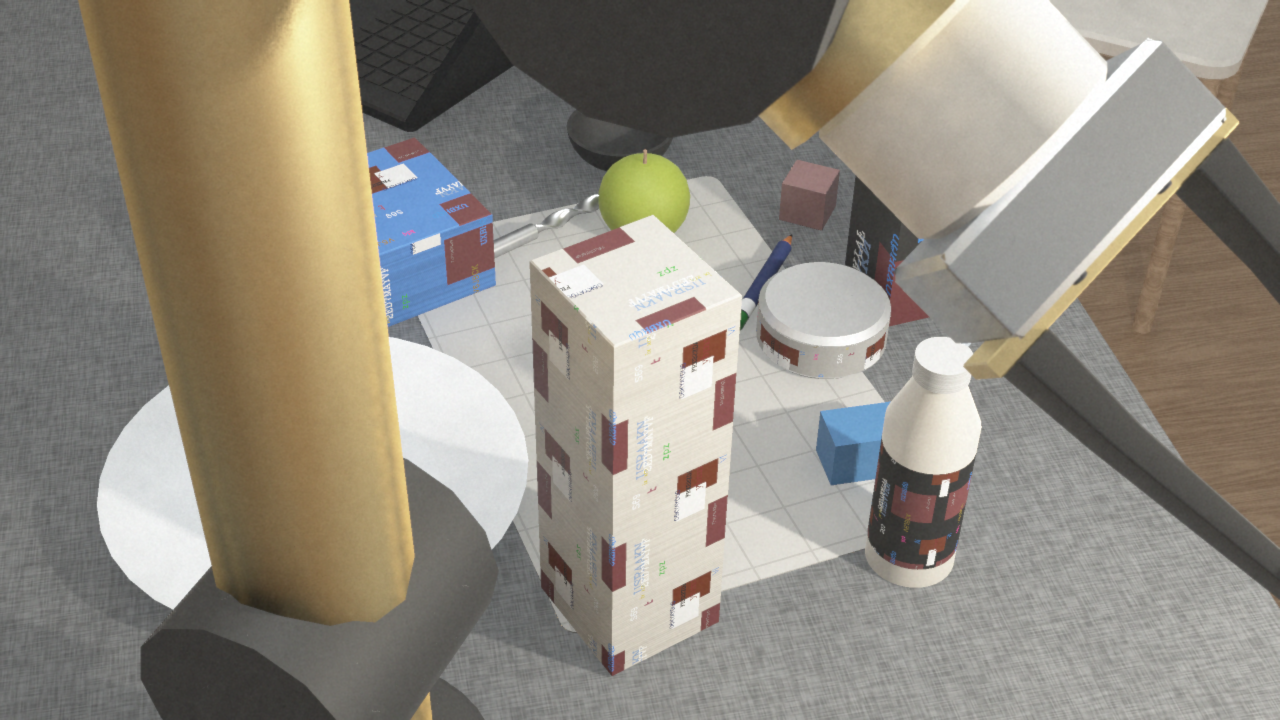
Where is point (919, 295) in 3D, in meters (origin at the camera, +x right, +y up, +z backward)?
(0.077, 0.018, -0.462)

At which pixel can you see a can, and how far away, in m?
[823,320], 1.056 m

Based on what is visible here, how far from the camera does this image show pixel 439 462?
99.9cm

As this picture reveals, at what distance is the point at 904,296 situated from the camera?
43.09 inches

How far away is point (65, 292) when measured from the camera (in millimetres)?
1123

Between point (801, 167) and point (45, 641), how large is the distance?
1.963 ft

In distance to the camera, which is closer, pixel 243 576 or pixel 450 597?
pixel 243 576

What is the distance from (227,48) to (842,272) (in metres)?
0.65

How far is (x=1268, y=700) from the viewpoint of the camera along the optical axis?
0.88 m

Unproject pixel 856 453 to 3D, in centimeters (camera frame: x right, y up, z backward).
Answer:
(12.7, -5.5, -98.1)

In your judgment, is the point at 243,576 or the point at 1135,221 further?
the point at 243,576

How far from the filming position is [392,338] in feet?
3.48

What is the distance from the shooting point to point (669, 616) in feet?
2.89

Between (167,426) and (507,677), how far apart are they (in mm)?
276

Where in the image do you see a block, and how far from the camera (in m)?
(809, 194), 1.173 m

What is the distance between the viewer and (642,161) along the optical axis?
1145mm

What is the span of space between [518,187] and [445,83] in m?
0.10

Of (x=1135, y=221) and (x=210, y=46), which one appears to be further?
(x=210, y=46)

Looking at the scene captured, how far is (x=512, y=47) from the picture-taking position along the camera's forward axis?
43.8 centimetres
